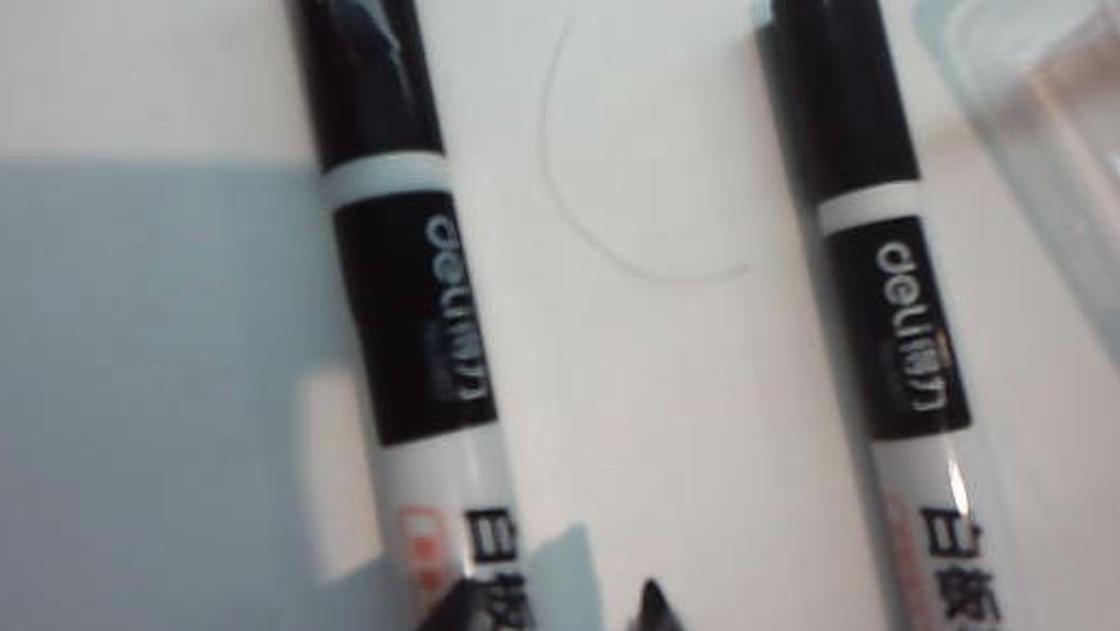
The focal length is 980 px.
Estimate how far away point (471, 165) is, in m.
0.129
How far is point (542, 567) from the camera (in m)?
0.121
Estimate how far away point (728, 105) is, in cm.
14.0
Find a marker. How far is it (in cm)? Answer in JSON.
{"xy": [845, 137], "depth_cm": 13.1}
